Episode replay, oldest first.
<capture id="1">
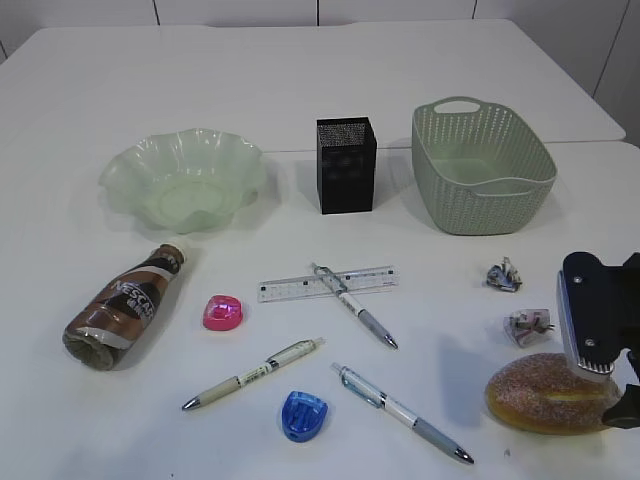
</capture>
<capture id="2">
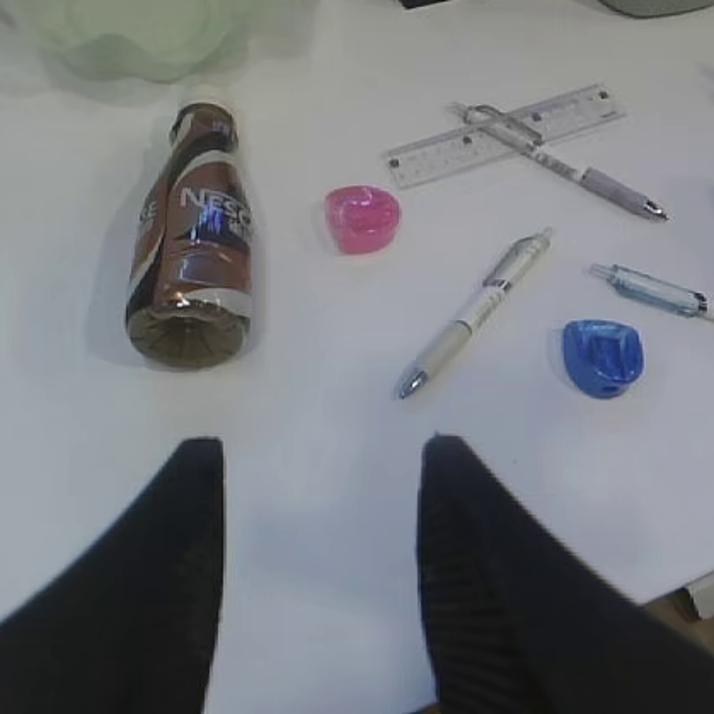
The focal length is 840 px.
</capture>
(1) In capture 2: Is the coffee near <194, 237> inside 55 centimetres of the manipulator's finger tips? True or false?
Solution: True.
